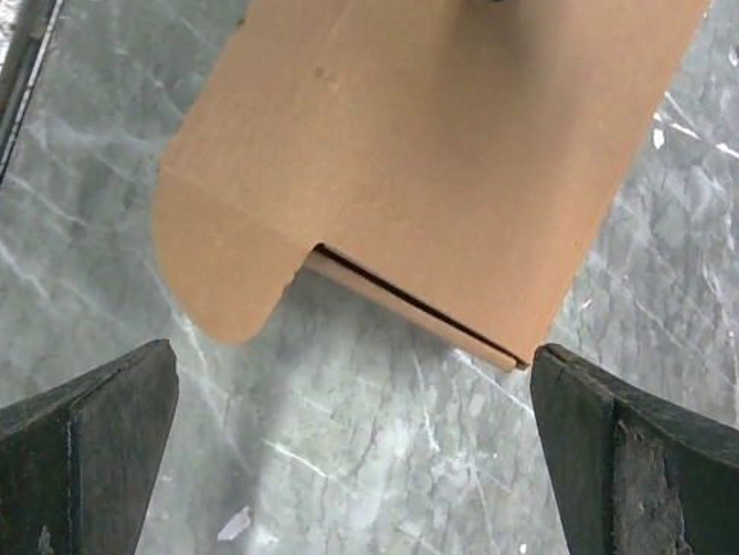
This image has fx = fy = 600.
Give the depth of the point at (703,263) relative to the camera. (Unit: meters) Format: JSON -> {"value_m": 0.290}
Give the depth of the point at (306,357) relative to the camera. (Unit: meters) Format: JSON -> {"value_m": 0.245}
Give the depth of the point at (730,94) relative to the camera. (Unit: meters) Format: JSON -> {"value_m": 0.289}
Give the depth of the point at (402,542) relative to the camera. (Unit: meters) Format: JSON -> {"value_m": 0.259}
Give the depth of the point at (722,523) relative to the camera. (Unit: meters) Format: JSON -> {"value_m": 0.066}
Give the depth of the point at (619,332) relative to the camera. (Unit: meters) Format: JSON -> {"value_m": 0.280}
